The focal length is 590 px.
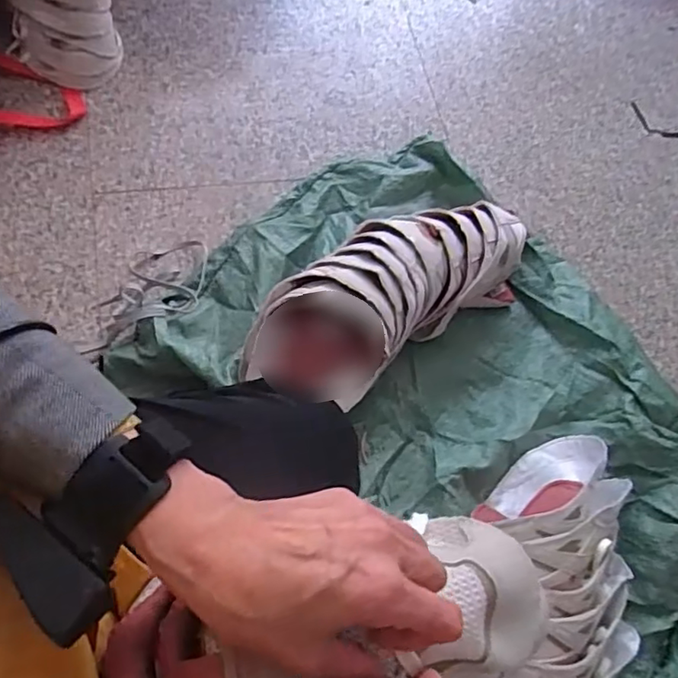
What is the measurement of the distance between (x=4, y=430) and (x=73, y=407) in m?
0.027

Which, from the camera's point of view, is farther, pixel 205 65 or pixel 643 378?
pixel 205 65

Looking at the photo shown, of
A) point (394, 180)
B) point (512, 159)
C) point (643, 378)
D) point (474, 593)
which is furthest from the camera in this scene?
point (512, 159)

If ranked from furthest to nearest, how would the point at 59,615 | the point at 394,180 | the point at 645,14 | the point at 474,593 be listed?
the point at 645,14 > the point at 394,180 > the point at 474,593 > the point at 59,615

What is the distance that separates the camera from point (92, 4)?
32.53 inches

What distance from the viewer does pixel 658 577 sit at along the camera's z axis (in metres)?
0.680

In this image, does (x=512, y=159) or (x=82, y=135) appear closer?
(x=82, y=135)

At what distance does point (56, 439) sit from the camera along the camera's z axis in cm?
24.1

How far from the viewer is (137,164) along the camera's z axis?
0.843 m

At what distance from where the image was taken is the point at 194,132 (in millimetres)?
871

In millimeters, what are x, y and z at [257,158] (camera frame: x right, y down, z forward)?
(-121, -270, 878)

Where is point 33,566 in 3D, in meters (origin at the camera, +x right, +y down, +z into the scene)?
(-0.128, 0.095, 0.245)

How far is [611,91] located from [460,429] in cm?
65.5

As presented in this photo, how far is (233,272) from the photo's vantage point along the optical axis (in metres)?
0.792

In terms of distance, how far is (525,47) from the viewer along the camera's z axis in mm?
1002

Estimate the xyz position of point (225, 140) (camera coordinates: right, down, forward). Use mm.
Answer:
(-170, -296, 878)

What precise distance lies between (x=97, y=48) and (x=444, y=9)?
1.867 feet

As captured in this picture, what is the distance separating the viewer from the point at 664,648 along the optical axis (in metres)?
0.681

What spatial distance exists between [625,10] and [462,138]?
424 millimetres

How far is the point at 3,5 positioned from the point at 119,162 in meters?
0.266

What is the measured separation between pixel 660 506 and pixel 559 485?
0.119 meters

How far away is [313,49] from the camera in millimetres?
946

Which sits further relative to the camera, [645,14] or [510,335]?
[645,14]
